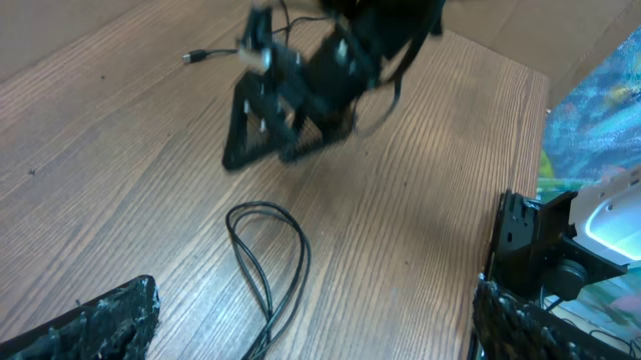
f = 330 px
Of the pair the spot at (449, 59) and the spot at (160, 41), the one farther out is the spot at (449, 59).
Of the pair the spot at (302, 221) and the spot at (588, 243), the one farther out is the spot at (302, 221).
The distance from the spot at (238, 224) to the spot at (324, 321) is 163 millimetres.
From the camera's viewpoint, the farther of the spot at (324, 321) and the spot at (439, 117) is the spot at (439, 117).
